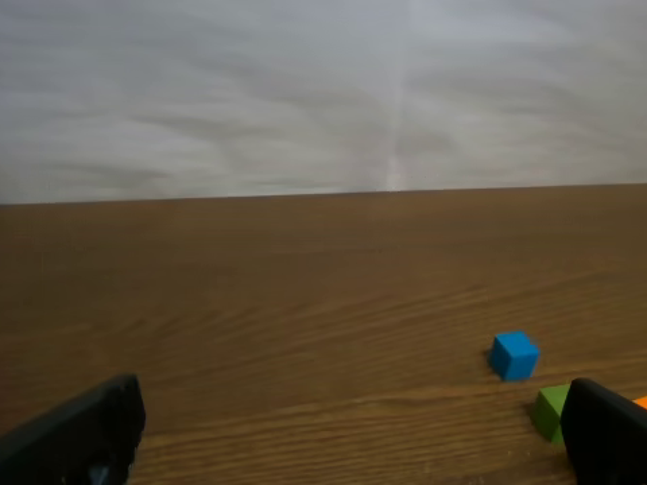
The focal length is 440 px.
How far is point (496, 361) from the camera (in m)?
0.35
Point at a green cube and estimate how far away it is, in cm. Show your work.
Location: (549, 407)
Edges: (545, 438), (552, 386)
Span in pixels = √((552 − 545)² + (438 − 386)²) = 52 px
Physical span ≈ 3.6 cm
Depth = focal length × physical span ÷ span in pixels = 440 × 3.6 ÷ 52 = 30.5 cm
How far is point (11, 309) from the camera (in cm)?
37.8
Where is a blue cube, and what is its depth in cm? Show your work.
Location: (515, 353)
Edges: (487, 357), (538, 357)
Span in pixels = 538 − 487 = 51 px
Physical span ≈ 3.9 cm
Depth = focal length × physical span ÷ span in pixels = 440 × 3.9 ÷ 51 = 33.6 cm
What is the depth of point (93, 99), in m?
0.52
